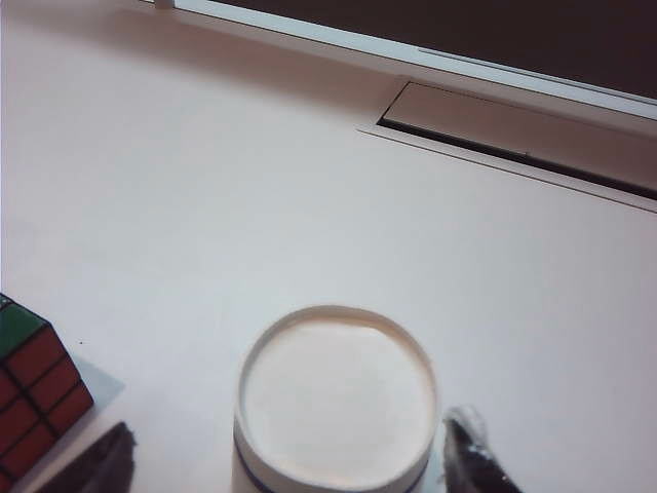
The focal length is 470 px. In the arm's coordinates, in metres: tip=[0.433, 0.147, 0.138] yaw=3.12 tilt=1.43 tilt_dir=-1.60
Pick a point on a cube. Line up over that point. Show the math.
Cube: pixel (36, 385)
Spot straight below the gripper: (289, 464)
Error right in the picture ≈ -0.094 m
Error up in the picture ≈ 0.045 m
Picture right, in the arm's axes = (cos(yaw), sin(yaw)) = (cos(3.12), sin(3.12)) = (-1.000, 0.022)
Picture up, in the arm's axes = (-sin(yaw), cos(yaw)) = (-0.022, -1.000)
Move = error right · picture right + error up · picture up = -0.094 · (-1.000, 0.022) + 0.045 · (-0.022, -1.000) = (0.093, -0.047) m
New position = tip + move = (0.433, 0.147) + (0.093, -0.047) = (0.526, 0.100) m
Length of the move = √(0.093² + (-0.047)²) = 0.104 m
Lined up before the move (within 0.02 m)? 0.104 ≥ 0.02, so no
